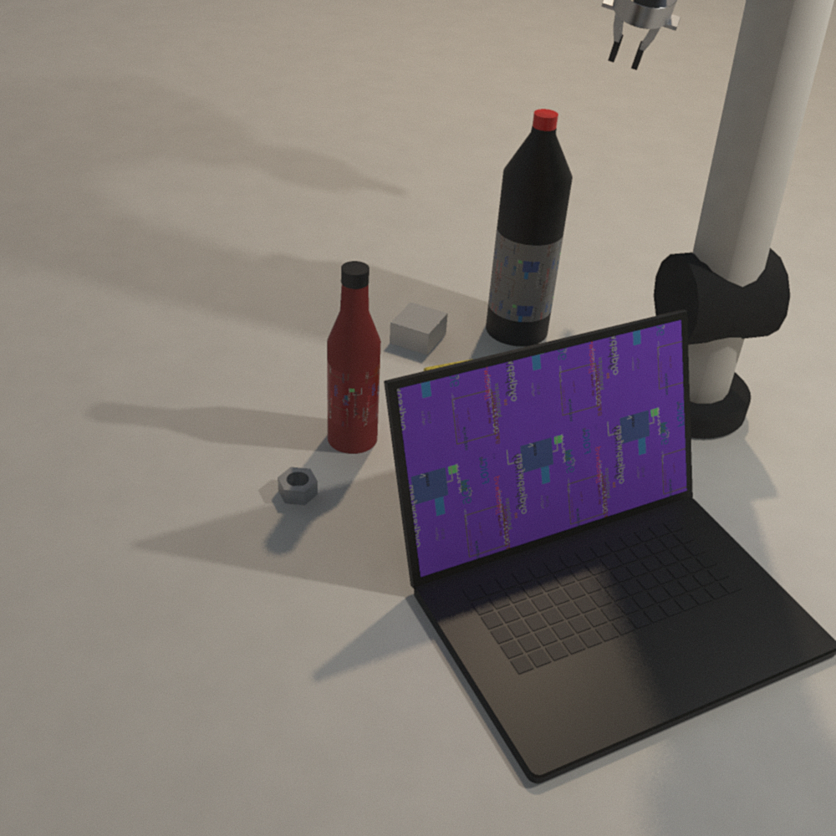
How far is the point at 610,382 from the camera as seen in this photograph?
1.025 meters

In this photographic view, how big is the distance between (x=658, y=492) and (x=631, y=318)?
409mm

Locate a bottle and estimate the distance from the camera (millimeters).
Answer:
(353,366), 1079 millimeters

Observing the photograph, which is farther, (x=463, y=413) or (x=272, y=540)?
(x=272, y=540)

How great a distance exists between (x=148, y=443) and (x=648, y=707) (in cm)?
62.9

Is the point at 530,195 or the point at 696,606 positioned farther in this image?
the point at 530,195

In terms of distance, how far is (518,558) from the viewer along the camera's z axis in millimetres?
1021

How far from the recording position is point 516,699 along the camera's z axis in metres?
0.883

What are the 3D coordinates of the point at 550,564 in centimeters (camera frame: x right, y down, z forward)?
(13.6, 15.1, 101.5)

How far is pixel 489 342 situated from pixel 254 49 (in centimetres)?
126.1

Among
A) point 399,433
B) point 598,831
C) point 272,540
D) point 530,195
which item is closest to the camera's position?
point 598,831

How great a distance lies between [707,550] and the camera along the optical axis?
41.14 inches

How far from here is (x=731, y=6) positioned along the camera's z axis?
2768mm

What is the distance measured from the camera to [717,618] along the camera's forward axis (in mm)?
971

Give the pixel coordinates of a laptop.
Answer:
[582,545]

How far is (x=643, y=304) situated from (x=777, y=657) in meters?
0.656

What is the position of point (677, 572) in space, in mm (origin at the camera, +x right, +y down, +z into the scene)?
(267, 159, 1016)

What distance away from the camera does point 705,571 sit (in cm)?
101.9

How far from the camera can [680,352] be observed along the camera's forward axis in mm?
1055
